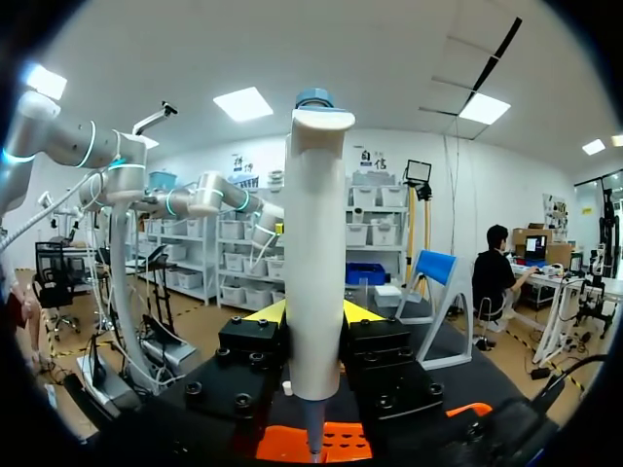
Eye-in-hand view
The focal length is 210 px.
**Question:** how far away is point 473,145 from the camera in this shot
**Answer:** 2.40 m.

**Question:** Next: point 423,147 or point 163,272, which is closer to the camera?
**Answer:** Point 163,272.

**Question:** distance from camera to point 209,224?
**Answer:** 2.84 m.

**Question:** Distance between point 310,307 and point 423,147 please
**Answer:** 3.19 m.

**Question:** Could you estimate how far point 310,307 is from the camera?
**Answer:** 0.08 m.

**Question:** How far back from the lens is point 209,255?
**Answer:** 2.87 m.

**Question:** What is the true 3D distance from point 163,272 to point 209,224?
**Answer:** 1.46 m.

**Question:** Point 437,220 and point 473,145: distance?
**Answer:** 1.51 m.

